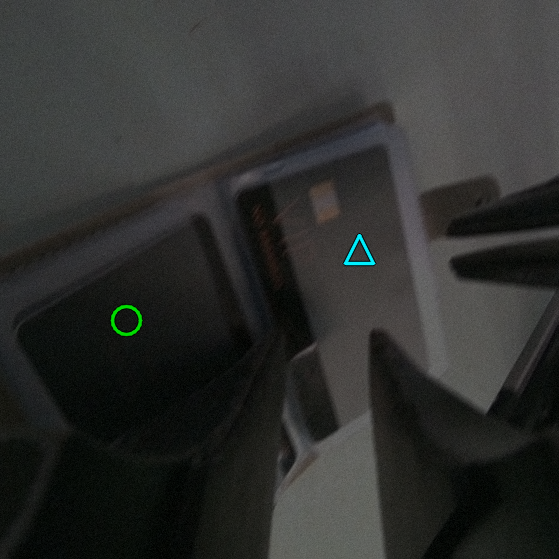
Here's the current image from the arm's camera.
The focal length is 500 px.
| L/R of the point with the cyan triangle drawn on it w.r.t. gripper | Right. |
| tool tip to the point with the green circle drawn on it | 6 centimetres. |
